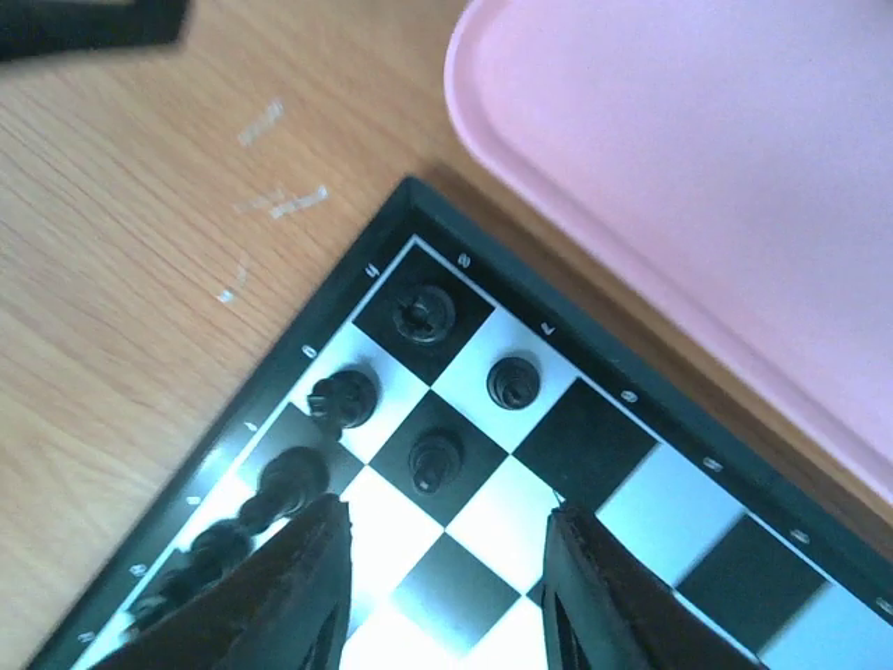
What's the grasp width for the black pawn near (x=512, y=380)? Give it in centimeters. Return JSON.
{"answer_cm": 1.5}

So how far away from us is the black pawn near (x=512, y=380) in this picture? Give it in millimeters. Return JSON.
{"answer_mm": 160}

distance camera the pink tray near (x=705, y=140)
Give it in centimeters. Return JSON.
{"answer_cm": 16.8}

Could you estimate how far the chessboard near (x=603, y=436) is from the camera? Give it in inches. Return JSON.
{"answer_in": 6.4}

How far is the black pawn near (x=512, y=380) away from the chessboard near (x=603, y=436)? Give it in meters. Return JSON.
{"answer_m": 0.032}

